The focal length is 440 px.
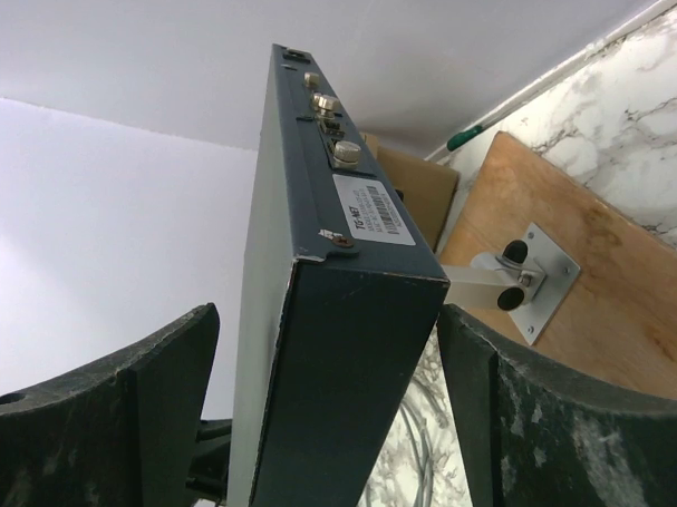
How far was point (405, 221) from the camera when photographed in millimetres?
145

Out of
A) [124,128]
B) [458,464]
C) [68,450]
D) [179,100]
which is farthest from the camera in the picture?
[124,128]

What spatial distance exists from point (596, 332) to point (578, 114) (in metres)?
0.245

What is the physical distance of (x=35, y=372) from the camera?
873mm

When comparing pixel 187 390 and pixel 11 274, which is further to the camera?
pixel 11 274

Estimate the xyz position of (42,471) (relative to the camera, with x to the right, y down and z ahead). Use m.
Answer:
(-0.043, 0.032, 0.063)

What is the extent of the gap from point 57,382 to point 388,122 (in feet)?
2.413

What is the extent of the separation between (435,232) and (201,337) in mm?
645

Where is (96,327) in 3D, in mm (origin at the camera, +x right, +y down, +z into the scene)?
(-502, 153, 905)

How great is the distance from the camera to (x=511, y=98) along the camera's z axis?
609 mm

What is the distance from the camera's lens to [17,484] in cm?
6.0

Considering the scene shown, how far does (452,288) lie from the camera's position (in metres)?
0.403

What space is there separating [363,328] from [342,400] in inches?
1.14

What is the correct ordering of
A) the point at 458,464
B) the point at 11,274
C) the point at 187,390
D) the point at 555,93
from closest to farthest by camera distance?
the point at 187,390, the point at 555,93, the point at 458,464, the point at 11,274

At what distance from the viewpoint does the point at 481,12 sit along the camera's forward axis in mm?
479

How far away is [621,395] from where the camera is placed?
0.070 meters

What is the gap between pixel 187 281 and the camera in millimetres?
956

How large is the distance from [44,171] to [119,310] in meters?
0.325

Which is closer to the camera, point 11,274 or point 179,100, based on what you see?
point 179,100

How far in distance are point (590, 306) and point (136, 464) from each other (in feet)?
1.327

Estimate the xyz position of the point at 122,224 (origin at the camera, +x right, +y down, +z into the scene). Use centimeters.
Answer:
(-46.0, -6.2, 93.1)

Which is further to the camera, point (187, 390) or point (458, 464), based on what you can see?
point (458, 464)

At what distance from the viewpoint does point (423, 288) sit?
0.385 feet
